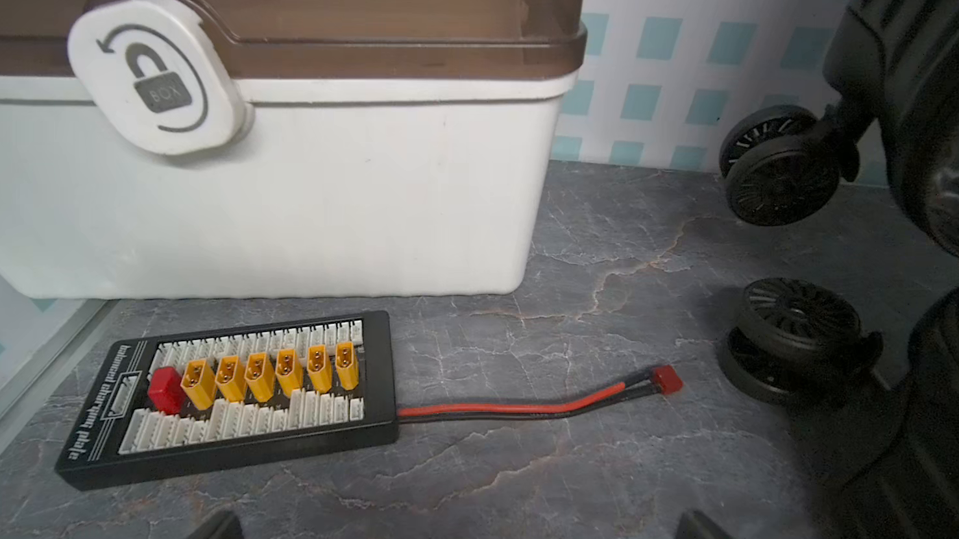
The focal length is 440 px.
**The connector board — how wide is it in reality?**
69 millimeters.

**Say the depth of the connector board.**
195 millimeters.

